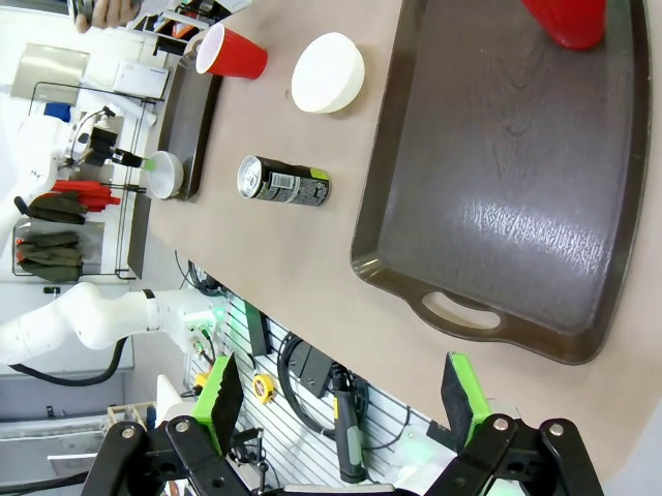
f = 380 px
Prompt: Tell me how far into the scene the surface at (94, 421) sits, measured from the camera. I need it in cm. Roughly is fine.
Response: 350 cm

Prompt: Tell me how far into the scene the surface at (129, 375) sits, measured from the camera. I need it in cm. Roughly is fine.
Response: 464 cm

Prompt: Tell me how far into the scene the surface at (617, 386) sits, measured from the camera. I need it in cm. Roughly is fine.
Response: 25 cm

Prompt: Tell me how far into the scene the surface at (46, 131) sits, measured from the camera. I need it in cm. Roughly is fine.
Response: 60 cm

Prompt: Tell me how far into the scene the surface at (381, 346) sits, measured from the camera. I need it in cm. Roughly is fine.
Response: 43 cm

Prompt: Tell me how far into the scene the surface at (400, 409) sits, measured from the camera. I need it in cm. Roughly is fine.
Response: 59 cm

